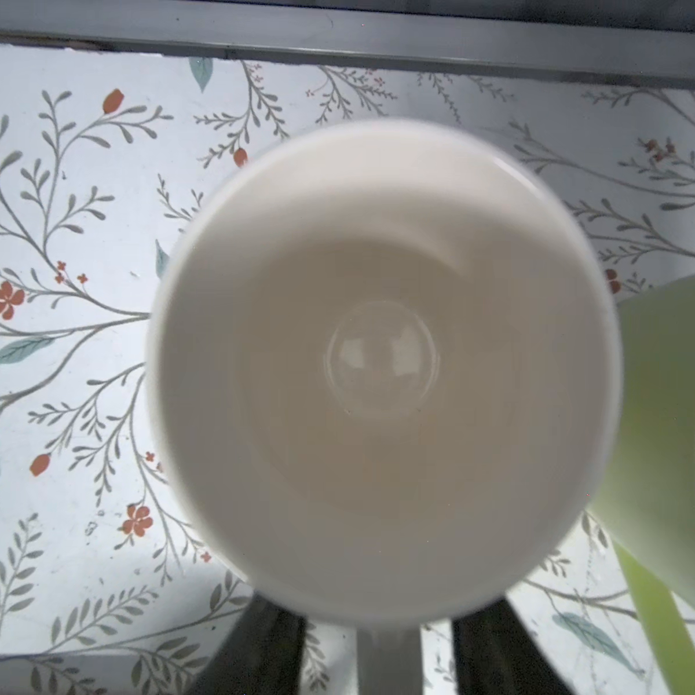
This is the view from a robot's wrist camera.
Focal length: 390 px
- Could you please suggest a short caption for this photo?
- White mug on a floral surface
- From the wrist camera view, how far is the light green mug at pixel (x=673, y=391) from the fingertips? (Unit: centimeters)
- The gap from the gripper tips to the light green mug at pixel (x=673, y=391) is around 7.2 centimeters.
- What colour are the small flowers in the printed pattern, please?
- Orange-red
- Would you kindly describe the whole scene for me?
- A white mug is seen from above, with its open top filling the middle of the view and dark gripper fingers on either side of its handle at the bottom edge. It is above a white surface printed with branches, leaves and small red flowers. Part of a light green object shows at the right, and a grey edge runs along the top.
